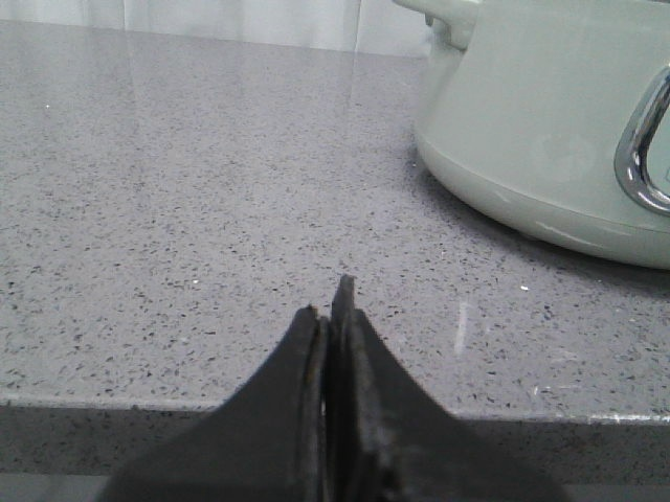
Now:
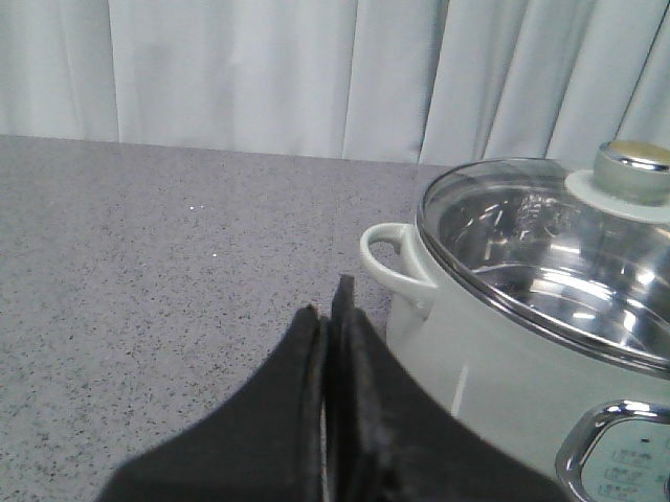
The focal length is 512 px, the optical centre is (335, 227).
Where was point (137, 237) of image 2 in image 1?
[144, 84]
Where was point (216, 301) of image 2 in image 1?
[229, 125]
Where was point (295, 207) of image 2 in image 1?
[309, 77]
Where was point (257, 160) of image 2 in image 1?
[267, 48]
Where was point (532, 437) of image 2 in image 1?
[588, 138]
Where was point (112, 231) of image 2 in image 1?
[118, 79]
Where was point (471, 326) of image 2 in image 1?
[520, 25]
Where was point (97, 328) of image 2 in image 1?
[104, 134]
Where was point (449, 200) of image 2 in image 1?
out of view
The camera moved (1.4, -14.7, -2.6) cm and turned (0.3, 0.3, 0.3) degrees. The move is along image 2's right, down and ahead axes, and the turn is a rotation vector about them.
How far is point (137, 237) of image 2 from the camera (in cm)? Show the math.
Same point in image 1: (144, 84)
Lens distortion: small
With the camera's turn undone = (144, 84) rotated by (-0.3, -0.3, -0.3) degrees = (140, 88)
Shift in y = 88 − 237 = -149 px
Pixels from centre = 88 − 227 = -139 px
Depth = (focal length × move down − pixels from centre × move ahead) ÷ shift = (512 × (-14.7) − (-139) × (-2.6)) ÷ (-149) = (-7526.4 − 361.4) ÷ (-149) = -7887.8 ÷ (-149) = 52.9 cm
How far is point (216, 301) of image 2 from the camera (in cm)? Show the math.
Same point in image 1: (229, 125)
Lens distortion: small
With the camera's turn undone = (229, 125) rotated by (-0.3, -0.3, -0.3) degrees = (226, 128)
Shift in y = 128 − 301 = -173 px
Pixels from centre = 128 − 227 = -99 px
Depth = (focal length × move down − pixels from centre × move ahead) ÷ shift = (512 × (-14.7) − (-99) × (-2.6)) ÷ (-173) = (-7526.4 − 257.4) ÷ (-173) = -7783.8 ÷ (-173) = 45.0 cm
